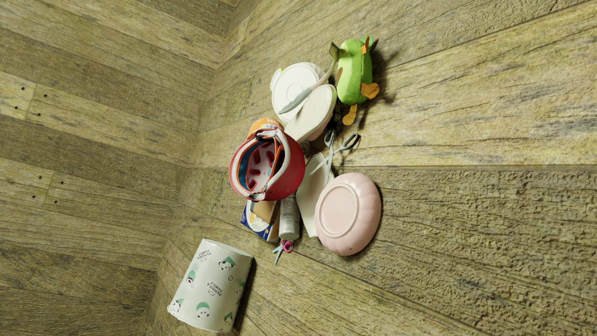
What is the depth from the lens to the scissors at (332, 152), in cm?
110.6
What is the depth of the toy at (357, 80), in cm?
109.2
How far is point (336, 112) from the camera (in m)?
1.19
